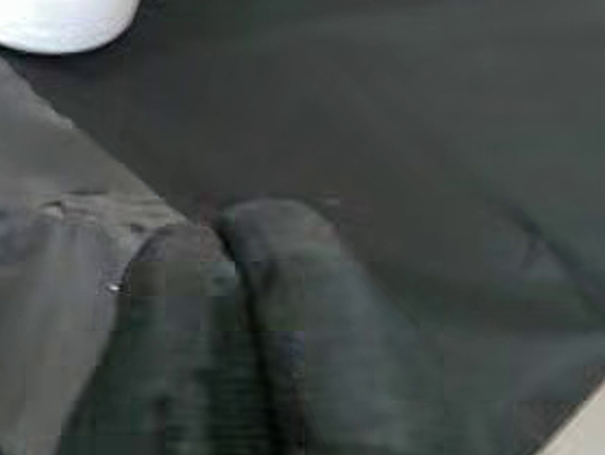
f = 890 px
- 200 millimetres — is the point at [545, 99] closer than that to the camera? Answer yes or no.
- No
- 100 millimetres — is the point at [421, 401] closer than that to the camera? Answer yes or no.
- Yes
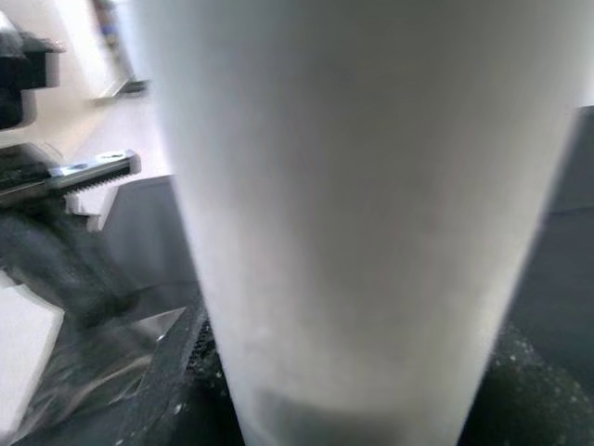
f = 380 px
- 60 millimetres — is the leg @ [362, 205] closer than that to the camera? Answer yes or no.
- Yes
- 73 millimetres — is the point at [295, 139] closer than that to the camera? Answer yes or no.
- Yes
